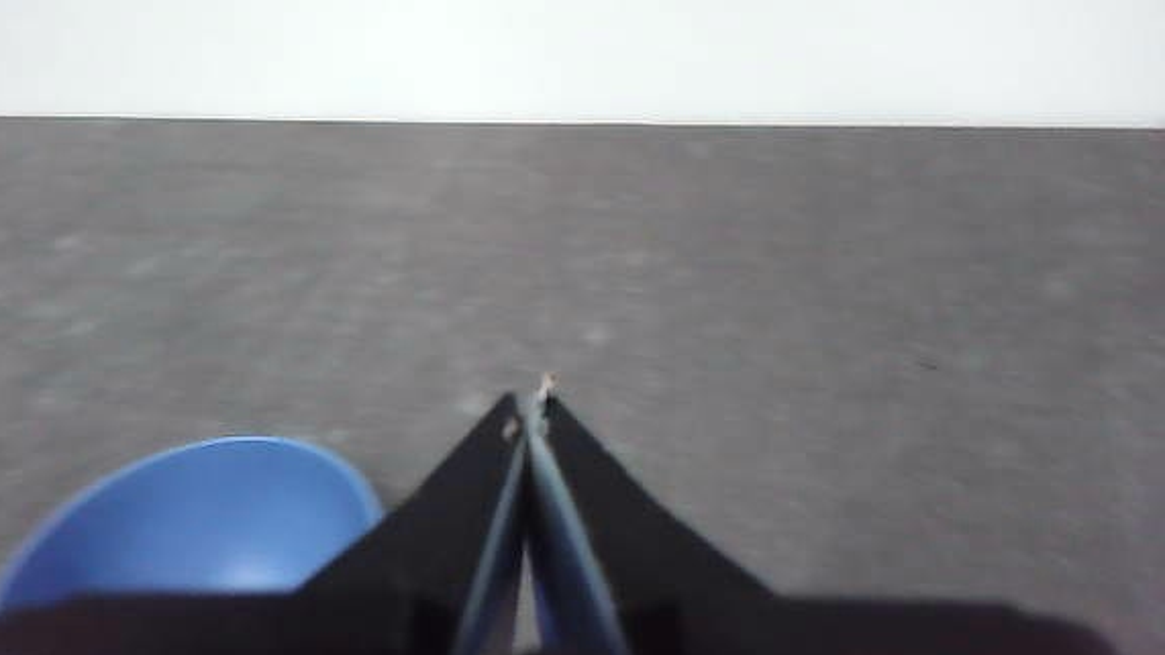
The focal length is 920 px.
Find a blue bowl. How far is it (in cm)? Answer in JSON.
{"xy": [188, 535], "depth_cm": 41.0}
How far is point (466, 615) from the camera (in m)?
0.08
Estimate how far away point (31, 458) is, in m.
0.50
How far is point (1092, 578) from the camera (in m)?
0.40
